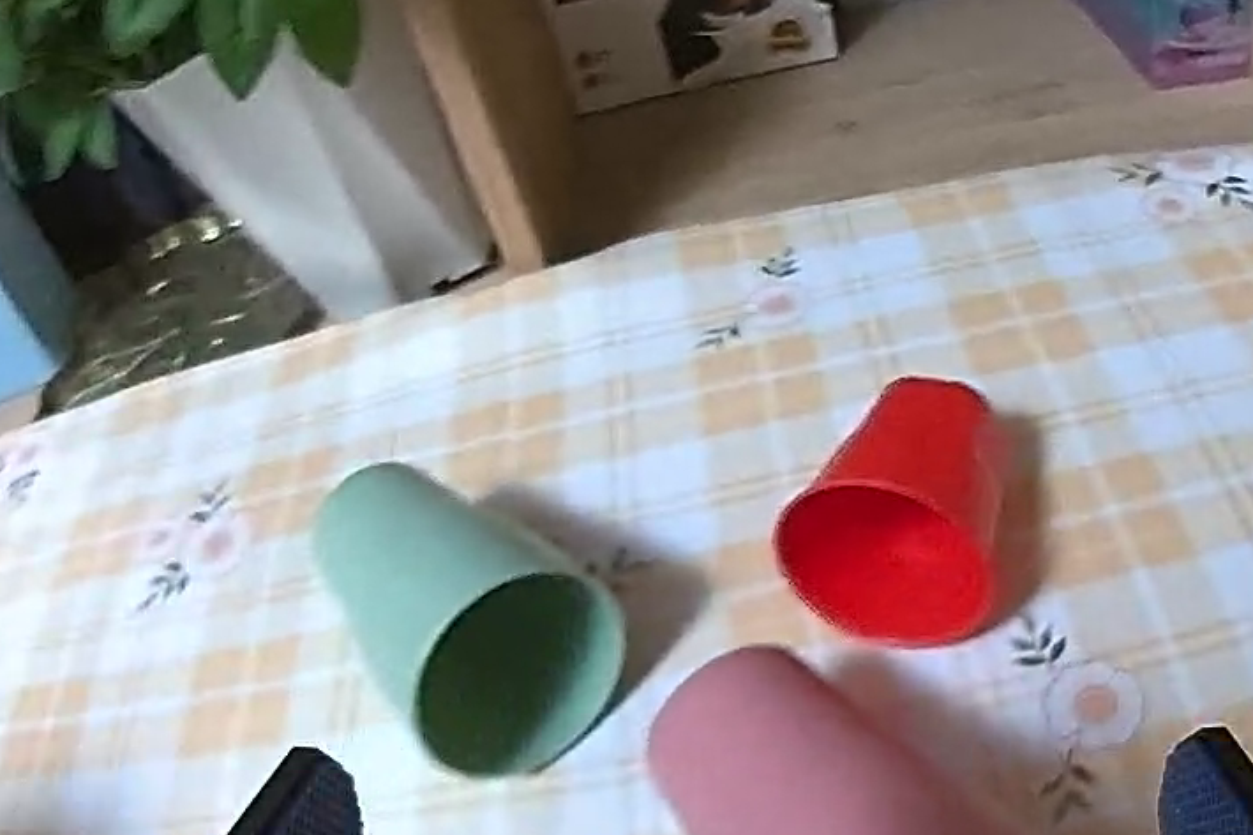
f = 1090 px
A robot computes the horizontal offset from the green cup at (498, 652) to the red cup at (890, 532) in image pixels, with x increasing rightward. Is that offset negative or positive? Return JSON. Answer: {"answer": "positive"}
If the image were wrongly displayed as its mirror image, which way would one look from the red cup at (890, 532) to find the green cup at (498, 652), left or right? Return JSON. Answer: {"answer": "right"}
